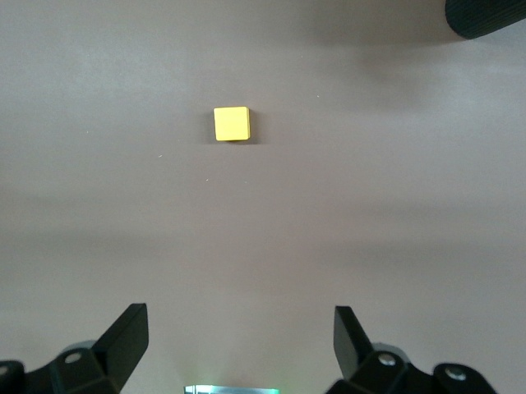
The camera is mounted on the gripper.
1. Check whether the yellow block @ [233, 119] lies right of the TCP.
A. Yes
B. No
B. No
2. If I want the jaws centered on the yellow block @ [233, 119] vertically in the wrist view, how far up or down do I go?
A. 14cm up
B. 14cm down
A. 14cm up
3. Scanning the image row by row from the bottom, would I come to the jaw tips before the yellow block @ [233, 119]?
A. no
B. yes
B. yes
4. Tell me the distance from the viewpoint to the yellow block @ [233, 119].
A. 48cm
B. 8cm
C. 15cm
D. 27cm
A. 48cm
